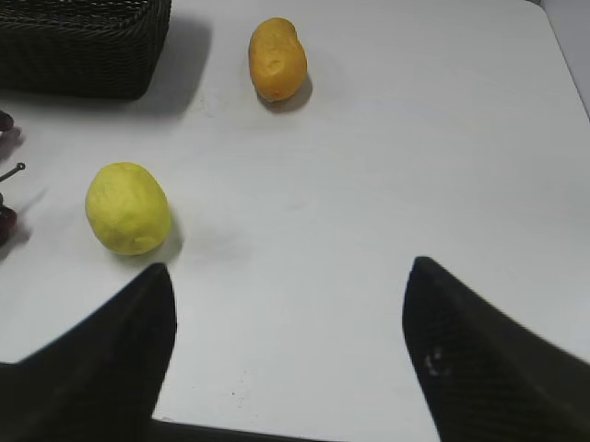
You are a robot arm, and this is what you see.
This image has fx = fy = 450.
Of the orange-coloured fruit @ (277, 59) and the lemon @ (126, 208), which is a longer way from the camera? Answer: orange-coloured fruit
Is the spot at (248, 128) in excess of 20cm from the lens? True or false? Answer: True.
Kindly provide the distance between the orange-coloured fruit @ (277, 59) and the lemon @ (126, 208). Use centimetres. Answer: 21.9
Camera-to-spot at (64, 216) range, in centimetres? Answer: 38.9
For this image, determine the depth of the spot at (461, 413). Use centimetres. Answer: 9.0
